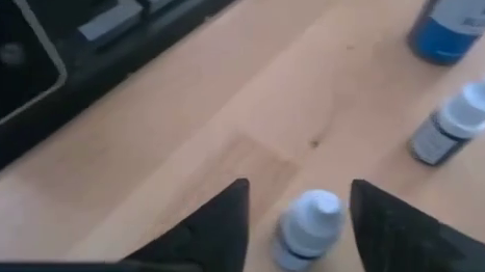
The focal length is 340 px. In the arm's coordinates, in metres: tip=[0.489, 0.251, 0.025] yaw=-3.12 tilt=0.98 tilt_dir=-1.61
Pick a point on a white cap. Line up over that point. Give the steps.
White cap: at (469, 109)
Where the gripper would land: (292, 229)
Gap right in the image ≈ 0.062 m
Gap up in the image ≈ 0.034 m
Image right, in the arm's axes = (cos(yaw), sin(yaw)) = (cos(-3.12), sin(-3.12)) = (-1.000, -0.022)
Image up, in the arm's axes = (-sin(yaw), cos(yaw)) = (0.022, -1.000)
Move = gap right × image right + gap up × image up = 0.062 × (-1.000, -0.022) + 0.034 × (0.022, -1.000) = (-0.061, -0.035) m
New position = tip + move = (0.489, 0.251) + (-0.061, -0.035) = (0.428, 0.216) m
Length of the move = √((-0.061)² + (-0.035)²) = 0.070 m
Lined up before the move (within 0.02 m)? 0.070 ≥ 0.02, so no
